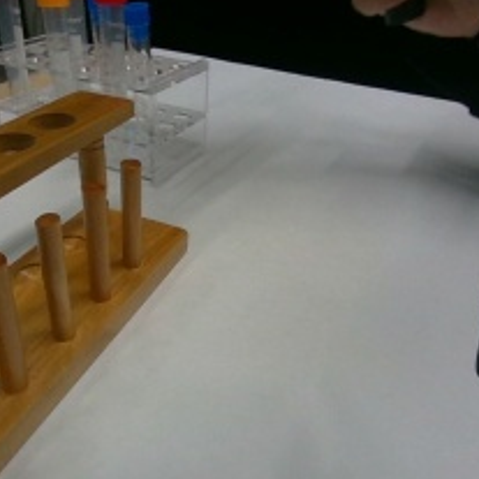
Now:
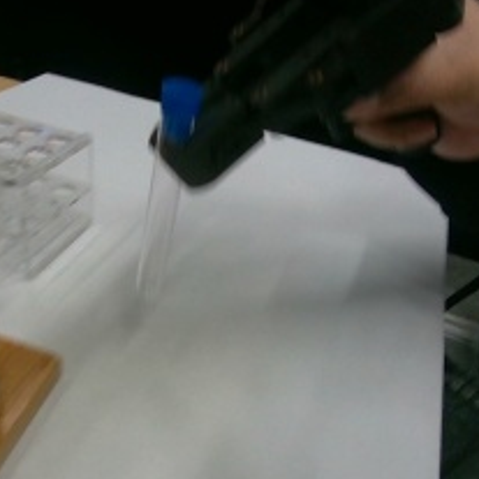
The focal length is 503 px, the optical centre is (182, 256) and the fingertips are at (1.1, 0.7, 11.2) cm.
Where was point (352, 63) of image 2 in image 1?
out of view
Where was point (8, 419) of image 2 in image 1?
[146, 270]
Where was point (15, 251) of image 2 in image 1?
[142, 156]
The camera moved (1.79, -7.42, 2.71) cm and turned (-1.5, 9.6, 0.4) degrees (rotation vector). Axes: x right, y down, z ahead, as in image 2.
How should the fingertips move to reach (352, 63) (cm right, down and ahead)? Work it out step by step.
Match in image 1: out of view, so can't triangulate
Depth by eye: about 18.6 cm
Right of the camera = (x - centre x) * depth / focal length = (352 - 182) * 18.6 / 503 = 6.3 cm
Down from the camera = (y - centre y) * depth / focal length = (63 - 256) * 18.6 / 503 = -7.1 cm
From the fingertips = (right, down, depth) - fingertips = (6.3, -7.1, 18.6) - (1.1, 0.7, 11.2) = (5.2, -7.8, 7.4) cm
Is that point where the fingertips would close? no
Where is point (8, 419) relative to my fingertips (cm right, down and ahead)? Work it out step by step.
Match in image 1: (146, 270)
Lens distortion: small
With the camera's turn undone = (146, 270) rotated by (1.5, -9.6, -0.4) degrees = (60, 258)
Parallax in y = 258 - 419 = -161 px
Pixels from centre = 258 - 256 = 2 px
Depth = (focal length * move down - pixels from centre * move ahead) / parallax = (503 * (-7.42) - 2 * 2.71) / (-161) = (-3732.26 - 5.42) / (-161) = -3737.68 / (-161) = 23.2 cm
Right of the camera = (x - centre x) * depth / focal length = (8 - 182) * 23.2 / 503 = -8.0 cm
Down from the camera = (y - centre y) * depth / focal length = (419 - 256) * 23.2 / 503 = 7.5 cm
From the fingertips = (right, down, depth) - fingertips = (-8.0, 7.5, 23.2) - (1.1, 0.7, 11.2) = (-9.1, 6.8, 12.0) cm
Is that point where the fingertips would close? no
